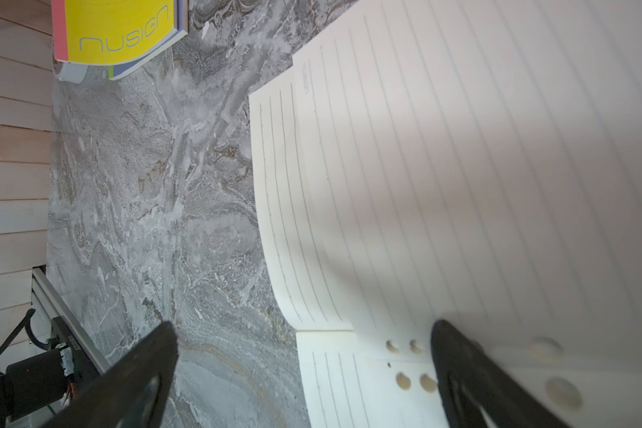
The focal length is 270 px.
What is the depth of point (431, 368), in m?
0.110
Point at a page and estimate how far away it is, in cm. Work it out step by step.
Pixel: (306, 293)
Edges: (260, 88), (316, 329)
Apparent span = sqrt((316 - 260)^2 + (329 - 88)^2) = 247 px
Physical span: about 13.9 cm
Depth = focal length * physical span / apparent span = 270 * 13.9 / 247 = 15.2 cm
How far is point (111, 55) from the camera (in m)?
0.256
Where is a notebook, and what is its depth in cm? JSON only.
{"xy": [480, 140], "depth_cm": 9.4}
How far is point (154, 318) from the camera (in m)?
0.255
